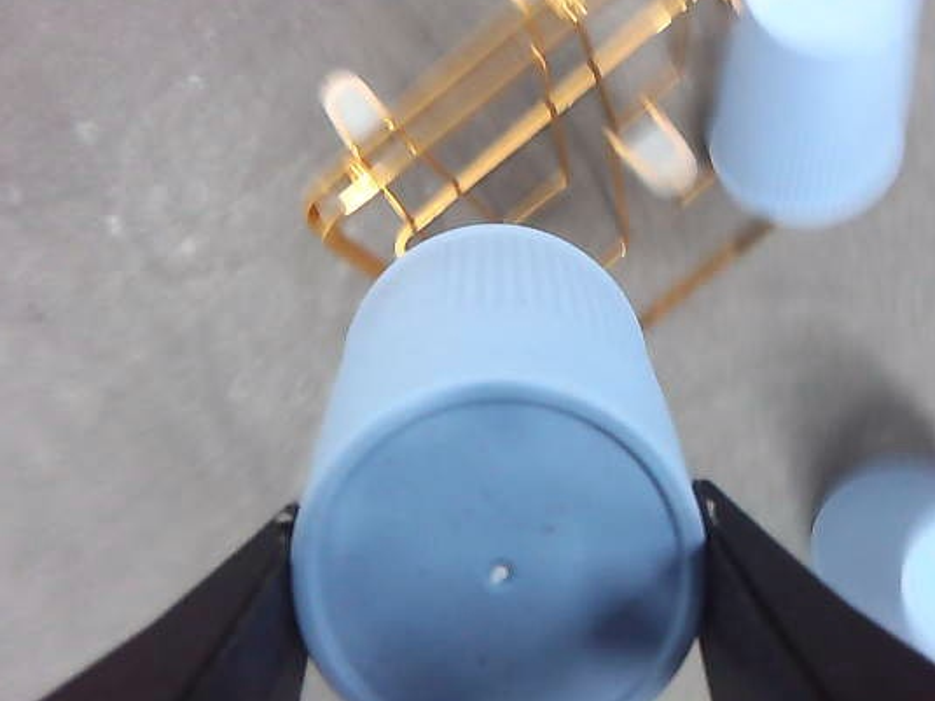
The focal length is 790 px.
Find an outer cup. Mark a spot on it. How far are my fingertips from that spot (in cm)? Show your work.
Where the fingertips would meet: at (508, 518), depth ≈ 12.3 cm
Outer cup: at (498, 541), depth ≈ 10.5 cm
Forward = object depth - fingertip depth = 10.5 - 12.3 = -1.8 cm
Right of the fingertips ≈ -0.1 cm
Down from the fingertips ≈ -0.1 cm
Straight-line distance = sqrt(forward^2 + right^2 + down^2) = sqrt((-1.8)^2 + (-0.1)^2 + (-0.1)^2) = 1.8 cm
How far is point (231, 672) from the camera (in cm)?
8.5
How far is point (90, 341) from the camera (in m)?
0.49
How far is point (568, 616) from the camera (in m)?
0.11
